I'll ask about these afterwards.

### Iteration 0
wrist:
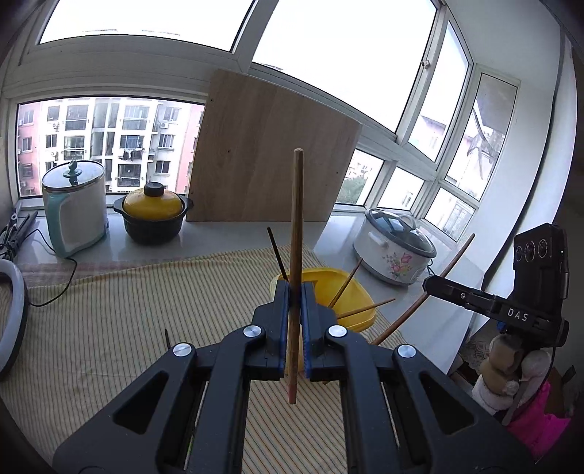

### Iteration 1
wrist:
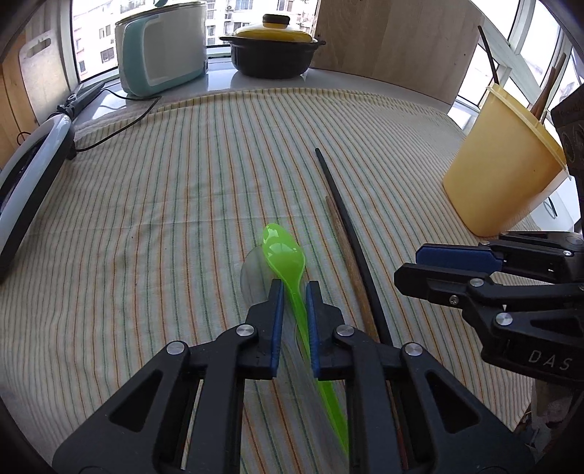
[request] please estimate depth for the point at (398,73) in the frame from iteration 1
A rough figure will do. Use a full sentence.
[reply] From the lens, the point at (398,73) in the frame from iteration 1 is about 446mm away.
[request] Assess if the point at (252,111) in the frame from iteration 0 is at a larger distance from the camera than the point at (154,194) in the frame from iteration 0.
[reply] yes
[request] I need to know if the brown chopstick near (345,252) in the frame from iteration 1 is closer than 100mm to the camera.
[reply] no
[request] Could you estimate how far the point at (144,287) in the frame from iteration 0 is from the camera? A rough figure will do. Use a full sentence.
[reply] Relative to the camera, the point at (144,287) in the frame from iteration 0 sits at a depth of 338mm.
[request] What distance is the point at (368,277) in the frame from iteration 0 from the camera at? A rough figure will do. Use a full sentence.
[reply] The distance from the camera to the point at (368,277) in the frame from iteration 0 comes out to 649mm.
